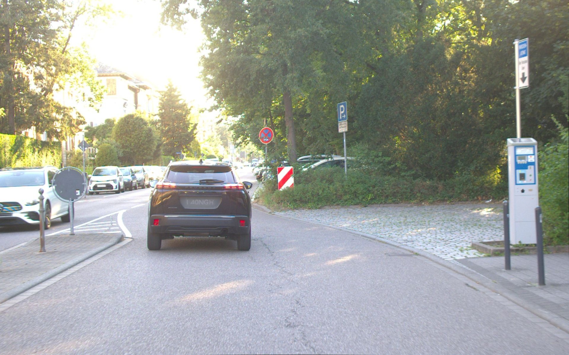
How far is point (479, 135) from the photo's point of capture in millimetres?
32459

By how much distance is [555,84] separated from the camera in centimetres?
2863

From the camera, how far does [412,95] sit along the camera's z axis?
3191 centimetres

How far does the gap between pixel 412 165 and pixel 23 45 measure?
35811 millimetres

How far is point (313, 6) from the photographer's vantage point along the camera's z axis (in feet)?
99.9

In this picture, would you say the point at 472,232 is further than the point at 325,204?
No

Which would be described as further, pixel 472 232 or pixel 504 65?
pixel 504 65

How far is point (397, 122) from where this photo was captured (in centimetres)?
3212

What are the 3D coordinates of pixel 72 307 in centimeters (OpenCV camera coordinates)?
(-216, 137, 1044)

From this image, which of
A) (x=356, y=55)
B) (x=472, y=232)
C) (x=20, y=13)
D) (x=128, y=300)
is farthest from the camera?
(x=20, y=13)

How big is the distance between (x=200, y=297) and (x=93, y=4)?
212 feet

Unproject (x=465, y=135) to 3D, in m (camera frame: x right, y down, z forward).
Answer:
(5.83, -1.21, 32.34)

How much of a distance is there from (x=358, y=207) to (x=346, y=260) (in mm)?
15630

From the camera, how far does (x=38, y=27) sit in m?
62.0

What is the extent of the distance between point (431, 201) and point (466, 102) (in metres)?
3.26

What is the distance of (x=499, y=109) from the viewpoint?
31.2m

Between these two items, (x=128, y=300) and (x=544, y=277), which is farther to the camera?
(x=544, y=277)

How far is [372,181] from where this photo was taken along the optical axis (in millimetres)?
32229

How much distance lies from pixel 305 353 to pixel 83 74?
5761 cm

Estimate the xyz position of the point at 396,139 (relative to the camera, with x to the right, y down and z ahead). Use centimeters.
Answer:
(392, -117, 3491)

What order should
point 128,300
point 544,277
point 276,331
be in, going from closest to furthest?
point 276,331
point 128,300
point 544,277

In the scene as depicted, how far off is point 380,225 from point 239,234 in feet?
26.6

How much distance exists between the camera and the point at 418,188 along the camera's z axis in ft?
105
